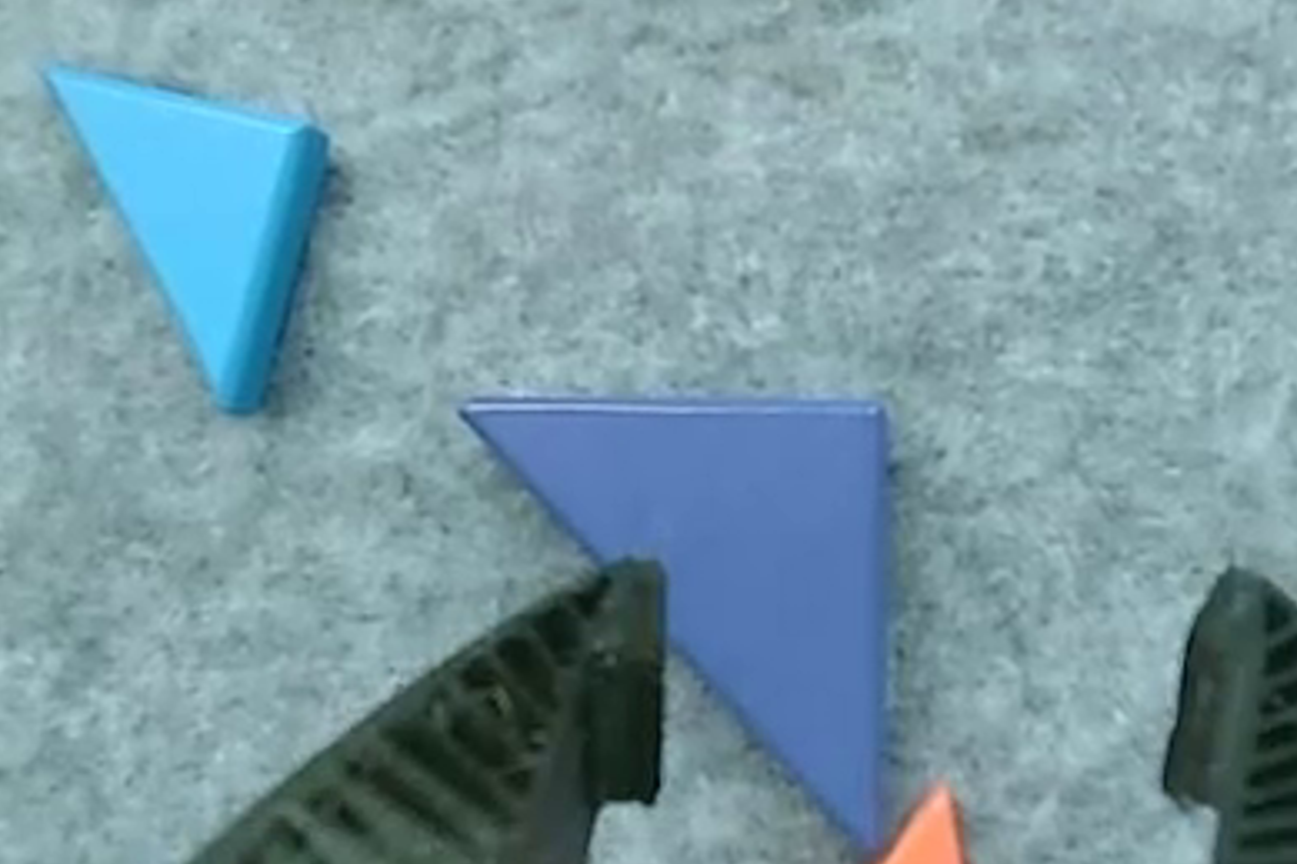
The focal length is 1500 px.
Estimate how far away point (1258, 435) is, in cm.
16.5
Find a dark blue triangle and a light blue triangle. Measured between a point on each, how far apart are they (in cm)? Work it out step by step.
Dark blue triangle: pixel (745, 535), depth ≈ 16.0 cm
Light blue triangle: pixel (205, 208), depth ≈ 17.2 cm
Offset in the image plane ≈ 7.1 cm
Depth offset = 17.2 - 16.0 = 1.2 cm
Straight-line distance = √(offset in the image plane² + depth offset²) = √(7.1² + 1.2²) = 7.2 cm
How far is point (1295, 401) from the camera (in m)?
0.17
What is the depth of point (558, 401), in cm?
16.4
